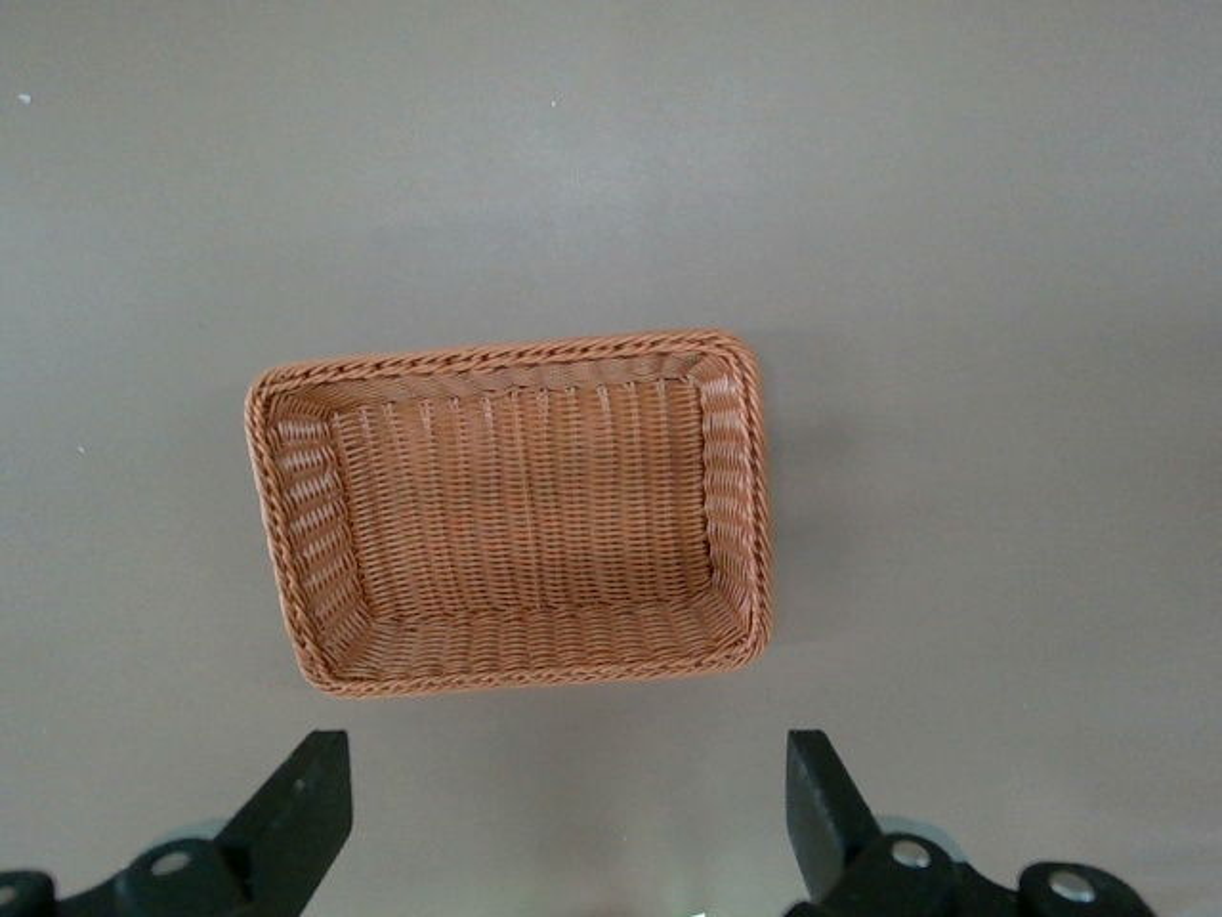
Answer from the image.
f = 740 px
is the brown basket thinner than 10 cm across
nope

